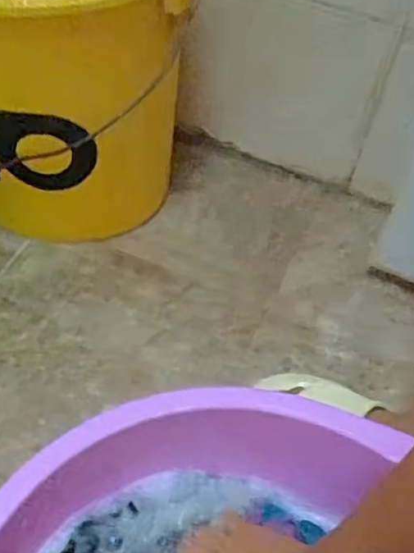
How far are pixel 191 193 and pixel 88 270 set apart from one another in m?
0.223

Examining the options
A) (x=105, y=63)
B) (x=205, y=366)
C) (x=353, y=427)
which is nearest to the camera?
(x=353, y=427)

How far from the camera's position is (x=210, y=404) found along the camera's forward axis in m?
0.488

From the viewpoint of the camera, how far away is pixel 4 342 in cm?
70.0

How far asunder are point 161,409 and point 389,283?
1.766 feet

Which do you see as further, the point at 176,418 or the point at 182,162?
the point at 182,162

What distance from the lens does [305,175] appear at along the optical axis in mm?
1129

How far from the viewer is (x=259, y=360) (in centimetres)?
71.0

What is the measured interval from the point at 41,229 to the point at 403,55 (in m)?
0.447

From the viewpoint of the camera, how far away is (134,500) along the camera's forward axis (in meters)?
0.522

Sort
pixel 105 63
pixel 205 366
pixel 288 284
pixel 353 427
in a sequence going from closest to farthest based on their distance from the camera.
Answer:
1. pixel 353 427
2. pixel 105 63
3. pixel 205 366
4. pixel 288 284

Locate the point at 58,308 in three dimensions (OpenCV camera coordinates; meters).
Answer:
(-0.170, 0.038, 0.734)

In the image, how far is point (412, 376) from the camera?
27.15 inches

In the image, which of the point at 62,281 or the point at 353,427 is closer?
the point at 353,427

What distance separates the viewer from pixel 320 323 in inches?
29.71

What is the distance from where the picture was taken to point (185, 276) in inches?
30.44

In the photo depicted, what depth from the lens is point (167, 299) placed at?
2.454 ft

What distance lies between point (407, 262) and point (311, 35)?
33.2 cm

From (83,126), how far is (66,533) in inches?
15.13

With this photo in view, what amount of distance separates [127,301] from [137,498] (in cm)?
27.0

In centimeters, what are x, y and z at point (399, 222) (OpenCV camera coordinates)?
(25.3, -6.9, 87.9)

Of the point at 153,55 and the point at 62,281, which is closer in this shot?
the point at 153,55

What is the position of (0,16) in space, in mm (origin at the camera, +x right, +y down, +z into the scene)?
(-168, -210, 532)
